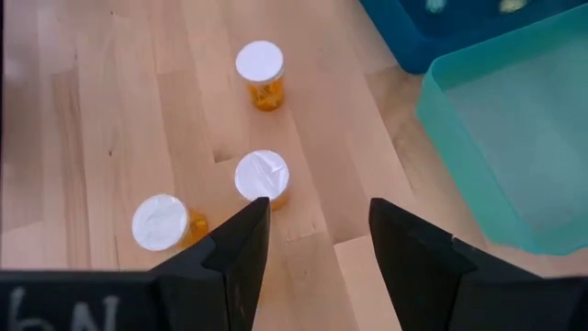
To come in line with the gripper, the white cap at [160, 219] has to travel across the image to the right.
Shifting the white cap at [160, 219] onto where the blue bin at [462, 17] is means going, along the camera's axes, 314 millimetres right, 225 millimetres up and 129 millimetres forward.
